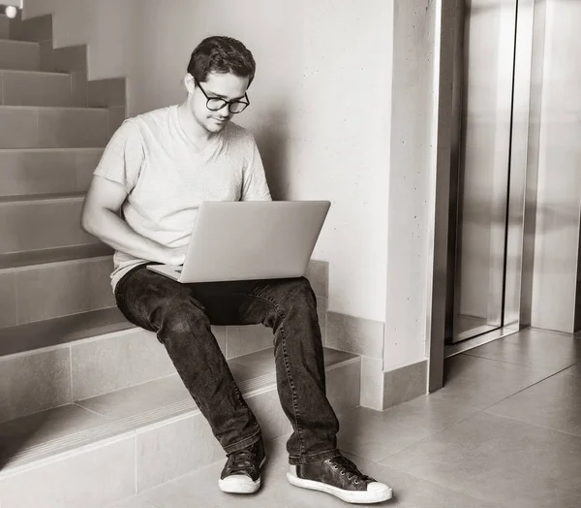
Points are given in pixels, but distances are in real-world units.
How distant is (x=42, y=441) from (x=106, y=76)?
2255mm

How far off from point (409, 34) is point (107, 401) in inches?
60.1

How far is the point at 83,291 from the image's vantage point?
2.55 m

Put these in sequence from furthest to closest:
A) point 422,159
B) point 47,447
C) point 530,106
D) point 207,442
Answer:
1. point 530,106
2. point 422,159
3. point 207,442
4. point 47,447

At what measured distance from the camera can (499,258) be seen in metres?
3.69

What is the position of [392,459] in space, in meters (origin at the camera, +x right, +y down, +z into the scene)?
(0.30, 0.60, 2.26)

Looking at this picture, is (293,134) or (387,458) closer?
(387,458)

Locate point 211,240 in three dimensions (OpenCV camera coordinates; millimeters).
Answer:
(-196, -32, 1907)

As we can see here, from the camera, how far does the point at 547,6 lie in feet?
11.9

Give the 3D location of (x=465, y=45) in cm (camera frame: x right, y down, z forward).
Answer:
(76, -91, 334)

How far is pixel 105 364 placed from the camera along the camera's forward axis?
2205mm

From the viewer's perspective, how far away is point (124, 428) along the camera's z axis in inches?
76.7

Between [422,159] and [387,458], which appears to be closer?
[387,458]

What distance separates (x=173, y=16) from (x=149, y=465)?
6.37ft

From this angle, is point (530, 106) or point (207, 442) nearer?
point (207, 442)

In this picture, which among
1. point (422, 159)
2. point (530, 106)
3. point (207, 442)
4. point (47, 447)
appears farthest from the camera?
point (530, 106)

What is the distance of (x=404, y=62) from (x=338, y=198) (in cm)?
51

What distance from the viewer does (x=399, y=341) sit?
273 cm

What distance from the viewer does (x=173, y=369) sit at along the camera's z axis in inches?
94.3

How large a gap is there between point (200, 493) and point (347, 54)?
1511mm

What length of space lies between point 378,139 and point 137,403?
117 cm

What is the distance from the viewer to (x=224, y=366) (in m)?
2.00

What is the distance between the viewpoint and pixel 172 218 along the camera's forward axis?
7.45 ft
